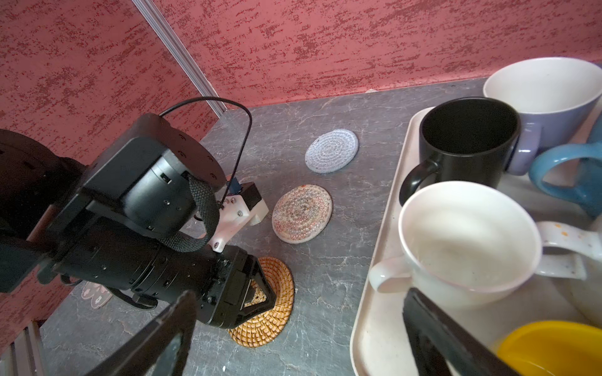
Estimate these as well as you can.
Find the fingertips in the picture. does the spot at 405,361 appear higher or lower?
lower

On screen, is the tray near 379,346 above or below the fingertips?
below

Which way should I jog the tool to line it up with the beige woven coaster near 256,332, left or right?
left

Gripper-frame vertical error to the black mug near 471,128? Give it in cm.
up: 3.1 centimetres

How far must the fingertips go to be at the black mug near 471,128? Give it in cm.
26.7 centimetres

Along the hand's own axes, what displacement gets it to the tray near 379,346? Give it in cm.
right: 8.4 centimetres, down: 14.6 centimetres, forward: 5.7 centimetres

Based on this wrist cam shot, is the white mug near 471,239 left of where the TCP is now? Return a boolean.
false

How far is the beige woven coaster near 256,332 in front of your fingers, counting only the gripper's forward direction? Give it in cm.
9.7 centimetres

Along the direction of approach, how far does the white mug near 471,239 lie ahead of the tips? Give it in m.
0.097 metres

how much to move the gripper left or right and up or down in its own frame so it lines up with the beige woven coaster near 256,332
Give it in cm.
left: 5.0 centimetres, down: 19.0 centimetres

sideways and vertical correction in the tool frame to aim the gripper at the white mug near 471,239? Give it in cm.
right: 17.1 centimetres, down: 5.1 centimetres

